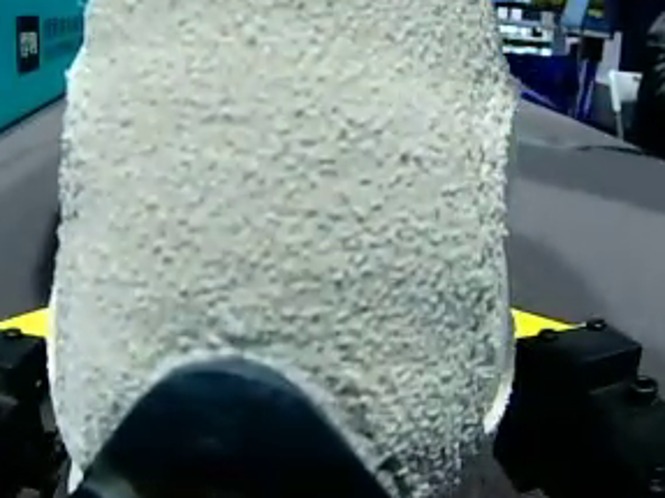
What is the distance between the camera and pixel [561, 348]? Answer: Around 0.078m.
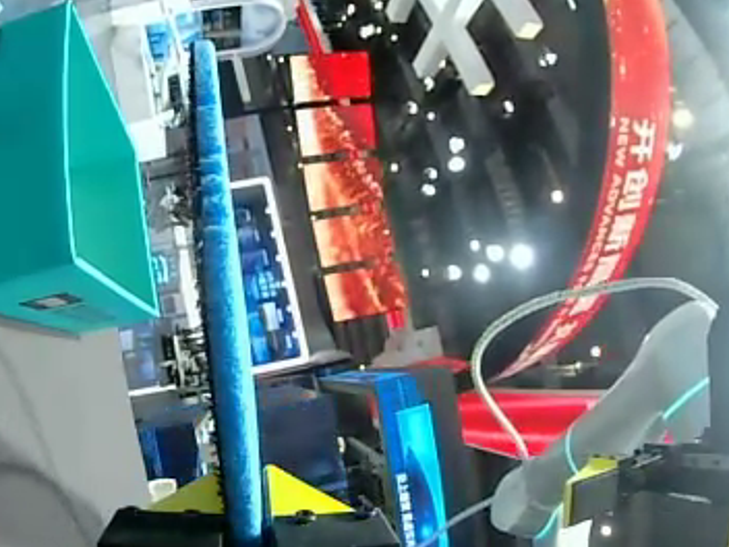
What is the distance between the camera and pixel [100, 247]? Answer: Around 0.606m.
